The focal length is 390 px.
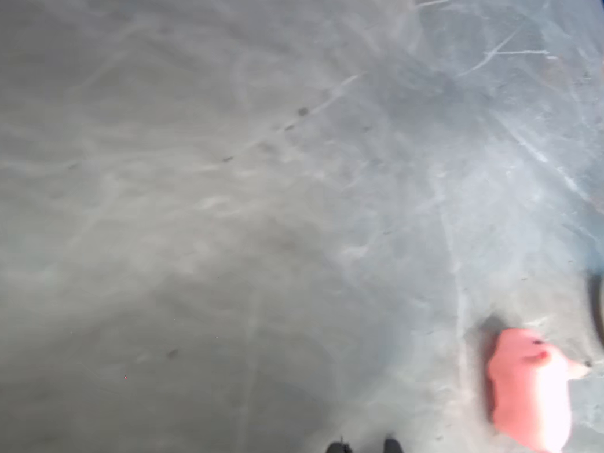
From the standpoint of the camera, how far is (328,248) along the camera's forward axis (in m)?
0.13

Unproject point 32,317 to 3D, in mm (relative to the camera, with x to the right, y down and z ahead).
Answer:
(-56, 18, 93)

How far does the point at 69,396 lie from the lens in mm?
92

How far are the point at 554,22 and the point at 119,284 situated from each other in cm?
36.7

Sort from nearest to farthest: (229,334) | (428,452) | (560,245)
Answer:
(229,334), (428,452), (560,245)

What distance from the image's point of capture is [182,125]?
0.12m

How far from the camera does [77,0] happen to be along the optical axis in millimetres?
114

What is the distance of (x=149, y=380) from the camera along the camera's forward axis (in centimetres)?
9.9

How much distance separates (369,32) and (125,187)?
0.12m

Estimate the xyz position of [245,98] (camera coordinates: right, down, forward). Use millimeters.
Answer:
(-17, -38, 132)

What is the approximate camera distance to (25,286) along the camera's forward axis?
0.09 m

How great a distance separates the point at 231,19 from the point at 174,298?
0.287ft

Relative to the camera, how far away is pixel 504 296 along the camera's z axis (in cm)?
17.9

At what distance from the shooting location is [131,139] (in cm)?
11.1

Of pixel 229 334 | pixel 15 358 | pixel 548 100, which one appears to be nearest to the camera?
pixel 15 358

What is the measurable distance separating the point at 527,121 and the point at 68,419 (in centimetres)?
26.2

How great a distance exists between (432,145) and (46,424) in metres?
0.16

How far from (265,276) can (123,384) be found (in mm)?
43

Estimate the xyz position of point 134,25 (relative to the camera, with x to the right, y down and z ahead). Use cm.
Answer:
(-4.5, -5.2, 12.0)

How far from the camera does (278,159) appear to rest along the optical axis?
0.13 meters

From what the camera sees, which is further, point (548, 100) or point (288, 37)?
point (548, 100)

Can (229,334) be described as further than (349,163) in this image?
No

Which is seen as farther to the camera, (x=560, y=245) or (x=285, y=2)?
(x=560, y=245)
